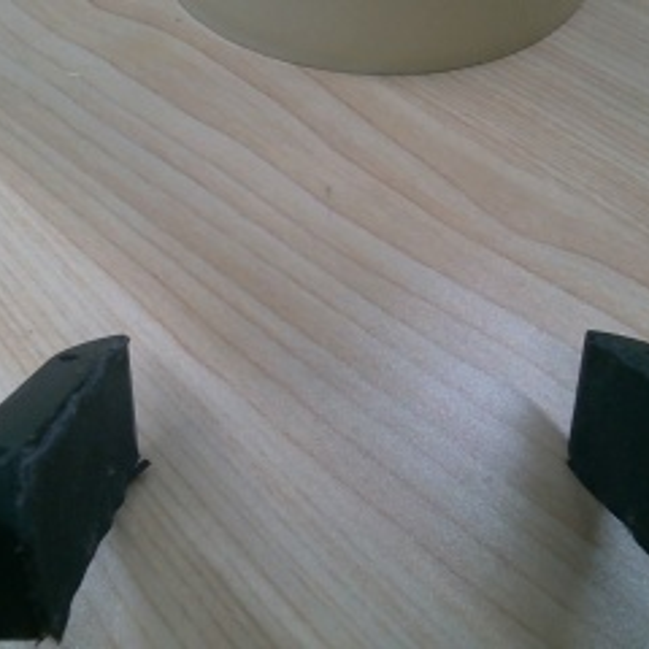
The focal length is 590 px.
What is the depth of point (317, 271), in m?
0.12
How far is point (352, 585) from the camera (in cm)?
9.2
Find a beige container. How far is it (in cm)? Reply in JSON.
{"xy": [379, 36], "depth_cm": 14.2}
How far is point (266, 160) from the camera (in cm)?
13.6
